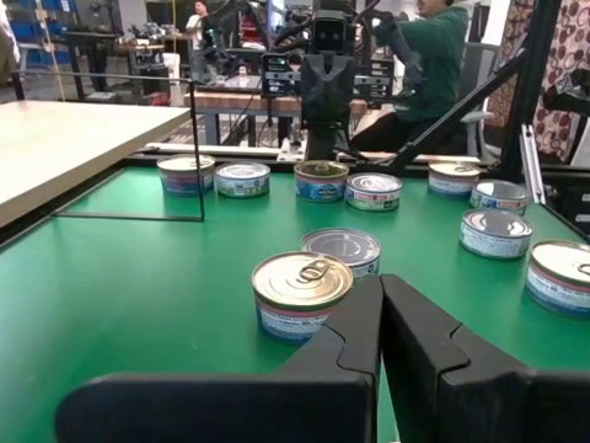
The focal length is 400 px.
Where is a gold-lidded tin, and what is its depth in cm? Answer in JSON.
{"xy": [321, 174], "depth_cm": 64.0}
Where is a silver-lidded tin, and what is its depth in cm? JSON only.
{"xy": [495, 233], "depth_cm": 45.5}
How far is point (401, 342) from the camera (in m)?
0.079
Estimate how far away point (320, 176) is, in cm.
58.8
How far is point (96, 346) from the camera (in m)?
0.298
